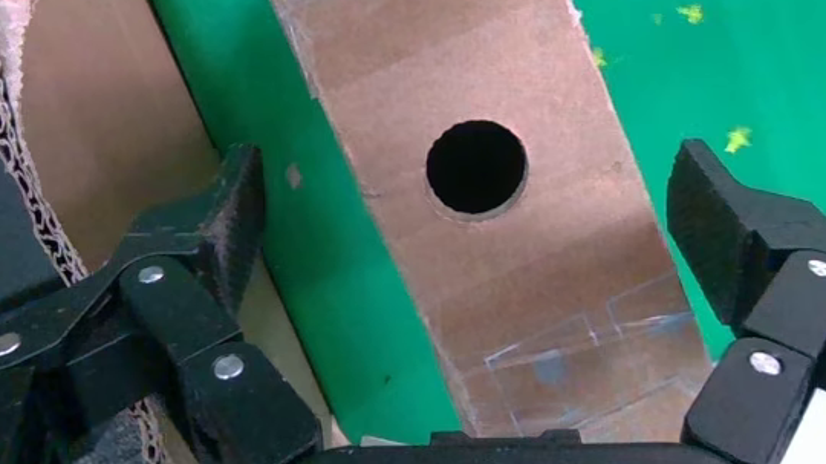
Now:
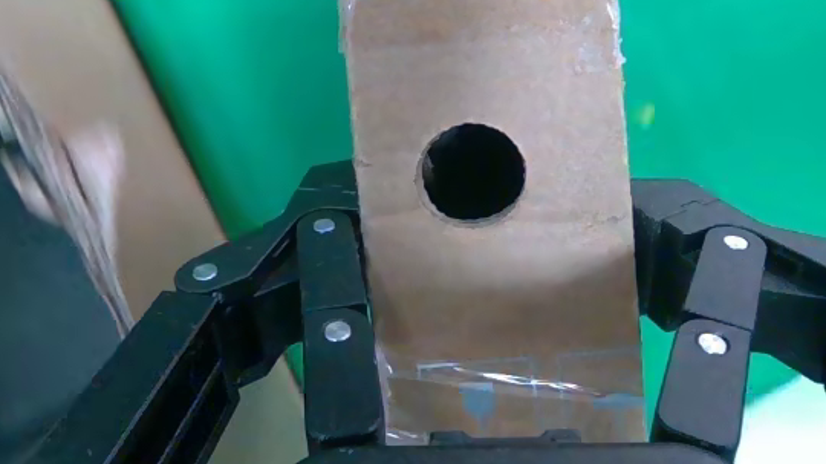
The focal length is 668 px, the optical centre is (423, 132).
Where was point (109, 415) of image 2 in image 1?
on the gripper
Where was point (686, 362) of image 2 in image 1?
on the gripper
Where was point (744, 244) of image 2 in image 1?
on the gripper
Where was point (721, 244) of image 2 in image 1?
on the gripper
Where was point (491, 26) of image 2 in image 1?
moved
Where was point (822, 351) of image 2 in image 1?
on the gripper
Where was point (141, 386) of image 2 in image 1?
on the gripper
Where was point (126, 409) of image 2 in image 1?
on the gripper
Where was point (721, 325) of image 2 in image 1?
on the gripper
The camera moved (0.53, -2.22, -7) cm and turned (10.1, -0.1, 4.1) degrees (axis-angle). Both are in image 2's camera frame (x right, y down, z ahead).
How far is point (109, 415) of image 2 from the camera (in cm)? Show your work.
In image 1: it moves with the camera, so can't triangulate
Estimated depth: about 8.3 cm
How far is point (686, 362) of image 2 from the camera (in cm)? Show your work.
In image 1: it moves with the camera, so can't triangulate
Estimated depth: about 8.8 cm
